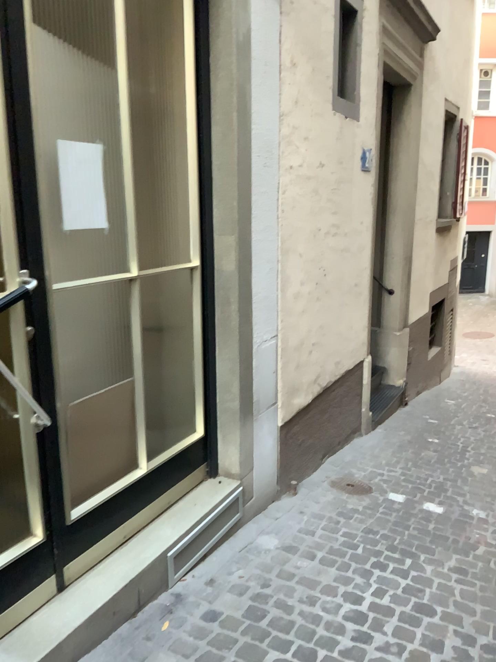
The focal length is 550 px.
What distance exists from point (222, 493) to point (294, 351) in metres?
0.92

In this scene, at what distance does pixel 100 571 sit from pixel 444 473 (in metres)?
2.69

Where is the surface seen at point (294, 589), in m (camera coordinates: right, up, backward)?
(0.20, -1.14, -2.38)

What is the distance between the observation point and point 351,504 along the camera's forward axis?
3.30 meters

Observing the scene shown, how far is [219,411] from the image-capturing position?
2820 millimetres

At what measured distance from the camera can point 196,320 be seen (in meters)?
2.69

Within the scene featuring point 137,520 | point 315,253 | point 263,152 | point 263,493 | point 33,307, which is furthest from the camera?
point 315,253

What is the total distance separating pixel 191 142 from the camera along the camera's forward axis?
261cm

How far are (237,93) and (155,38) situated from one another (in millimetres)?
462

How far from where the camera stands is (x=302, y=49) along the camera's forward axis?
116 inches

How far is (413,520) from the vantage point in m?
3.16

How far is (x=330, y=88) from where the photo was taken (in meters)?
3.47

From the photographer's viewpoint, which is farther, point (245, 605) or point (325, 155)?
point (325, 155)

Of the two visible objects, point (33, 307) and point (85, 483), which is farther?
point (85, 483)

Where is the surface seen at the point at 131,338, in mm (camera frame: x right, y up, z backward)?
(-471, -61, -2262)

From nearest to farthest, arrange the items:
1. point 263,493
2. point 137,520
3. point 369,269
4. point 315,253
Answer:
point 137,520 → point 263,493 → point 315,253 → point 369,269

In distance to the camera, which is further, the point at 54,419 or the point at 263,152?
the point at 263,152

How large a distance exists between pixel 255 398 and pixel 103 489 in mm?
940

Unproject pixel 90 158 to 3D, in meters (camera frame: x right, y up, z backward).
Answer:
(-0.56, 0.60, -2.00)

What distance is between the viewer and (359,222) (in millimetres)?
4219

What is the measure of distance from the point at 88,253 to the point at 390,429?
351 cm

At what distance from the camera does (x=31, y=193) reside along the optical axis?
5.63 feet

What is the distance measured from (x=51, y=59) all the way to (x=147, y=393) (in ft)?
5.05
